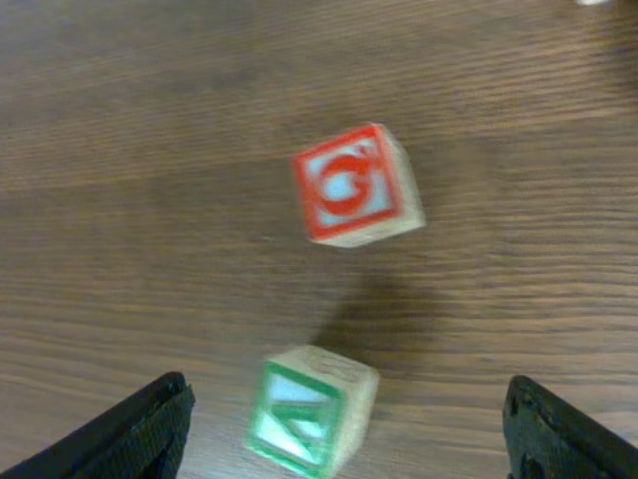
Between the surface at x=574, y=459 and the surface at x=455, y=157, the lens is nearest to the surface at x=574, y=459.
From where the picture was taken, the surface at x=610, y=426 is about 123 mm away.
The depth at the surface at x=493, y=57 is 145 mm.
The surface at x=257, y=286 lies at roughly 177 mm from the camera.
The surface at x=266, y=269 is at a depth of 175 mm.
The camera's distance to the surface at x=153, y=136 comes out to 206 mm.
